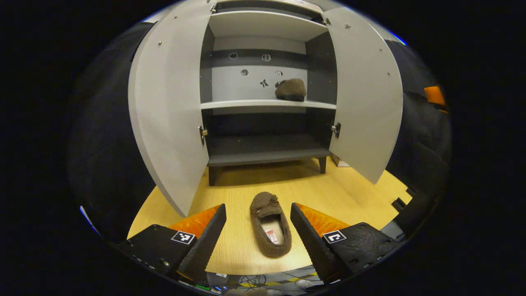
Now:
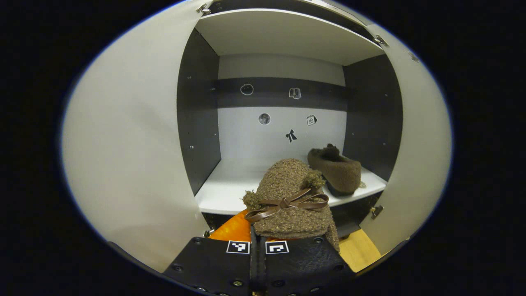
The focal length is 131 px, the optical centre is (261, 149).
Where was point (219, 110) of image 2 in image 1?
[213, 68]
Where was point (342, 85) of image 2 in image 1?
[303, 53]
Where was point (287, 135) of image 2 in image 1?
[261, 83]
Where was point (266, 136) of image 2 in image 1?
[246, 83]
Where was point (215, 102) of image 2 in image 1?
[211, 64]
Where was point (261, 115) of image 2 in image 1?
[242, 70]
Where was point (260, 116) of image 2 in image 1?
[242, 71]
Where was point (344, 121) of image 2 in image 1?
[305, 75]
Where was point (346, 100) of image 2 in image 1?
[306, 62]
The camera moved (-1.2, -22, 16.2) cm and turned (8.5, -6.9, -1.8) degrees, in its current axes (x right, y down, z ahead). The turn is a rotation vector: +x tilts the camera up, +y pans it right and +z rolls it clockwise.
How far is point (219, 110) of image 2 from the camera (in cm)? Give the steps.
In image 1: (213, 68)
Lens distortion: too large to triangulate
Depth ≈ 40.5 cm
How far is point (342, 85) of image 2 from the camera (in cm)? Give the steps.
In image 1: (303, 53)
Lens distortion: too large to triangulate
Depth ≈ 39.3 cm
